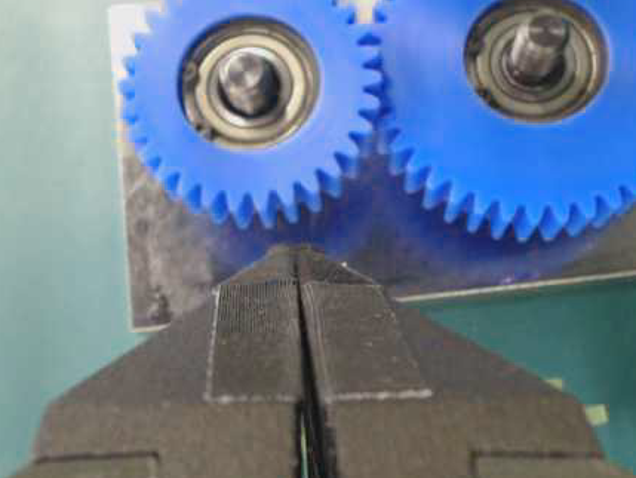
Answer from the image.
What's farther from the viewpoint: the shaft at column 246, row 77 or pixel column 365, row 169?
pixel column 365, row 169
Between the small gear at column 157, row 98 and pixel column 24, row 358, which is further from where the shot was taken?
pixel column 24, row 358
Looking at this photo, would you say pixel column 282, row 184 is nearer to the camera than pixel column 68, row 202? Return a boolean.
true
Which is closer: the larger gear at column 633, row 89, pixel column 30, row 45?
larger gear at column 633, row 89
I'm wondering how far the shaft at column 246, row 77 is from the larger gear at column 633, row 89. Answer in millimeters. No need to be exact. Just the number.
92
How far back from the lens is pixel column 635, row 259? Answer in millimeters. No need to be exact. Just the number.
264
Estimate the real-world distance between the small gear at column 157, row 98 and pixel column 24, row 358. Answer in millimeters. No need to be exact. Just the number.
106
